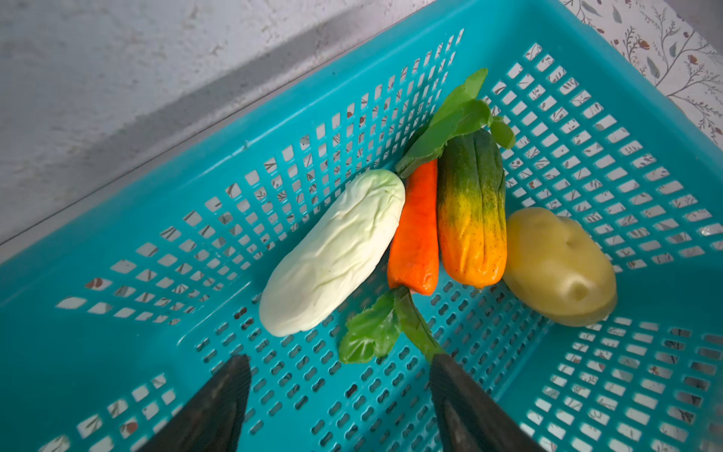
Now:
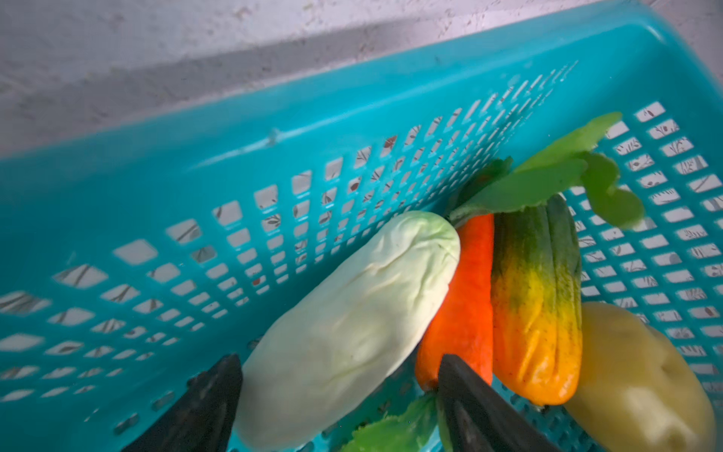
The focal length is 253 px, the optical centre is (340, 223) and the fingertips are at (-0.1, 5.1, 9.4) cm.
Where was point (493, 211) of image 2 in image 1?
[419, 158]
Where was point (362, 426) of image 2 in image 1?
[350, 318]
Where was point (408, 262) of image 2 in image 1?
[363, 206]
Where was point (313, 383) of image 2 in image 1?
[306, 290]
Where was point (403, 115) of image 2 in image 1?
[339, 100]
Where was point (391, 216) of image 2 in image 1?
[353, 177]
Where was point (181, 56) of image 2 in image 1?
[180, 94]
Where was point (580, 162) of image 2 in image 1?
[461, 111]
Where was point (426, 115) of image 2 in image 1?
[357, 94]
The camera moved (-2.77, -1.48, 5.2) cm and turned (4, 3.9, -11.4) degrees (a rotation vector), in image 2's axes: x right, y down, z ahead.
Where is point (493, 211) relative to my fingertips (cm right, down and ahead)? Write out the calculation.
Match in image 1: (419, 158)
Lens distortion: small
Without the rotation = (419, 158) rotated by (-4, -3.9, 11.4) degrees = (409, 192)
Shift in x = 409 − 493 = -84 px
Pixels from centre = 409 − 340 = 69 px
Depth = (focal length × move right − pixels from centre × move ahead) / shift = (253 × (-2.77) − 69 × 5.2) / (-84) = (-700.81 − 358.8) / (-84) = -1059.61 / (-84) = 12.6 cm
Right of the camera = (x − centre x) × depth / focal length = (493 − 340) × 12.6 / 253 = 7.6 cm
Down from the camera = (y − centre y) × depth / focal length = (211 − 223) × 12.6 / 253 = -0.6 cm
Offset = (right, down, depth) − fingertips = (7.6, -0.6, 12.6) − (-0.1, 5.1, 9.4) = (7.7, -5.7, 3.2) cm
Would the fingertips close on that exact spot? no
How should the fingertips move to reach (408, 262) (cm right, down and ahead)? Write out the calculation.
Match in image 1: (363, 206)
Lens distortion: small
Without the rotation = (363, 206) rotated by (-4, -3.9, 11.4) degrees = (347, 227)
Shift in x = 347 − 408 = -61 px
Pixels from centre = 347 − 340 = 7 px
Depth = (focal length × move right − pixels from centre × move ahead) / shift = (253 × (-2.77) − 7 × 5.2) / (-61) = (-700.81 − 36.4) / (-61) = -737.21 / (-61) = 12.1 cm
Right of the camera ≈ 3.3 cm
Down from the camera ≈ 1.7 cm
Offset = (right, down, depth) − fingertips = (3.3, 1.7, 12.1) − (-0.1, 5.1, 9.4) = (3.4, -3.4, 2.7) cm
Would the fingertips close on that exact spot? no
